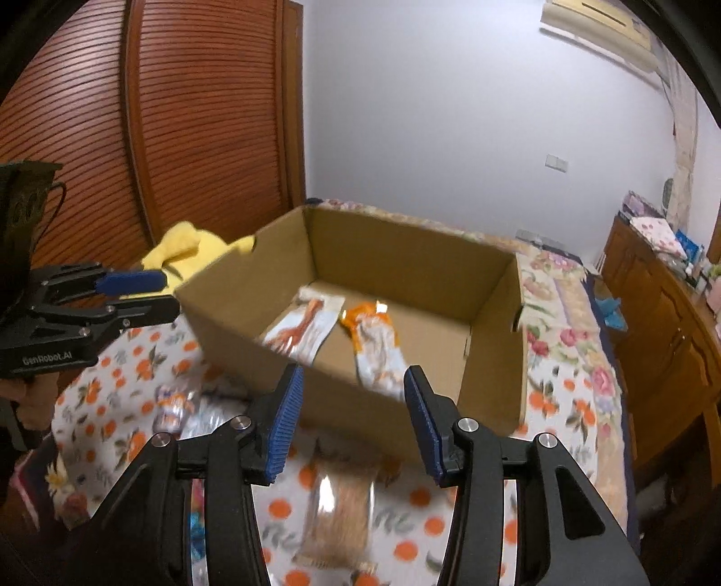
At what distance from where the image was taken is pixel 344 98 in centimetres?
171.0

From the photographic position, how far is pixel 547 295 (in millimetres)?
885

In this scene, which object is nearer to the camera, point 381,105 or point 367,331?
point 367,331

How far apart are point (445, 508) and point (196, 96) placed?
114.0 cm

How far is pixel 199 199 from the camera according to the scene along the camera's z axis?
830 millimetres

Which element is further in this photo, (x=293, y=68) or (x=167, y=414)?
(x=293, y=68)

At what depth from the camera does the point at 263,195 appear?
1140mm

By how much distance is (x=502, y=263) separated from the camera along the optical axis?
0.30 m

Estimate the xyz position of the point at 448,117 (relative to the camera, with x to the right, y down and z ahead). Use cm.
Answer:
(64.8, -124.2, 152.3)

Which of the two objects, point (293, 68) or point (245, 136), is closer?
point (245, 136)

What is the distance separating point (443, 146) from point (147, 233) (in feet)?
6.03

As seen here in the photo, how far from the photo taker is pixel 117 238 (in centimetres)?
60.1

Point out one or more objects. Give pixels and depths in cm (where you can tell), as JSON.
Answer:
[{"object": "orange-topped clear packet", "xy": [376, 345]}, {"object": "floral-covered bed", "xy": [568, 325], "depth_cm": 74.6}]

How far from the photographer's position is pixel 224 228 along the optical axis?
98.2cm

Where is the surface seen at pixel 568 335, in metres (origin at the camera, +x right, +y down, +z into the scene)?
(0.706, 0.120, 0.705)

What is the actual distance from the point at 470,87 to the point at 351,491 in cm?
207.6

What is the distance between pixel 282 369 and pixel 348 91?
2.19 metres

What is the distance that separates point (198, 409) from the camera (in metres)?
0.25
